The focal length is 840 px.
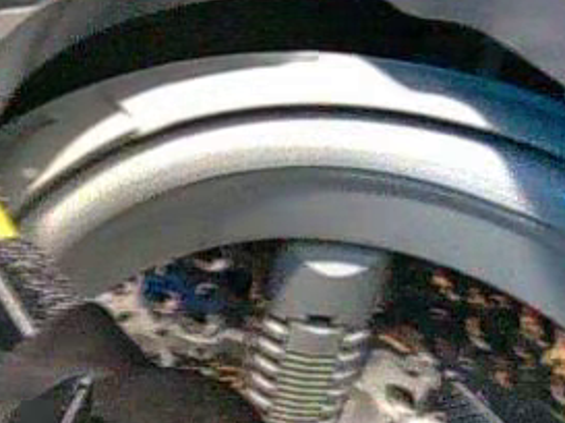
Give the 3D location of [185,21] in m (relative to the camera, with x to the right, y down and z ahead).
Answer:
(-0.049, -0.094, 0.423)

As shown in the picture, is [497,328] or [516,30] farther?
[497,328]

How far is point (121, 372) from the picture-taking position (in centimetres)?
14.1

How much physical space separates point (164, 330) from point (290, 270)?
98 mm

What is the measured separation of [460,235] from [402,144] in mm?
62

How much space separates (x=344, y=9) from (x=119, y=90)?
0.127 m

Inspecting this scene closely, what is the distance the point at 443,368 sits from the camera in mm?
544

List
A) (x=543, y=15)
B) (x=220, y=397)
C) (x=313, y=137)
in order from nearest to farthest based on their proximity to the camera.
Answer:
(x=220, y=397) < (x=543, y=15) < (x=313, y=137)

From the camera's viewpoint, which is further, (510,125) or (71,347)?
(510,125)

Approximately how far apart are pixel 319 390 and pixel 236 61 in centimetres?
25.6

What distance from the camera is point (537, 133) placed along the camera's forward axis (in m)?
0.438

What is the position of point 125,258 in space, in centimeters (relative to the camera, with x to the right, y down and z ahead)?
(-8.6, 2.5, 45.2)

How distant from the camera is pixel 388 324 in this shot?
0.559 m

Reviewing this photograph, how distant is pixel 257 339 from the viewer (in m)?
0.577

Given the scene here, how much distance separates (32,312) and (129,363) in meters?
0.029

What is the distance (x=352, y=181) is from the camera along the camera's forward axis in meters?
0.477

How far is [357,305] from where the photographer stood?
543 mm

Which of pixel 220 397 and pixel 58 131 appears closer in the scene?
pixel 220 397

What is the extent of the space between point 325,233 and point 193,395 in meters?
0.364

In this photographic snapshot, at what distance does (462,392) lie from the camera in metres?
0.106

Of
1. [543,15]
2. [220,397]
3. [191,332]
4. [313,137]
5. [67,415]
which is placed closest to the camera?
[67,415]

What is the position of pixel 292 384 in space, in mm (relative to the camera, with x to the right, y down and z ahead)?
(7, 123, 593)

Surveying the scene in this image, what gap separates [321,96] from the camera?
460 mm
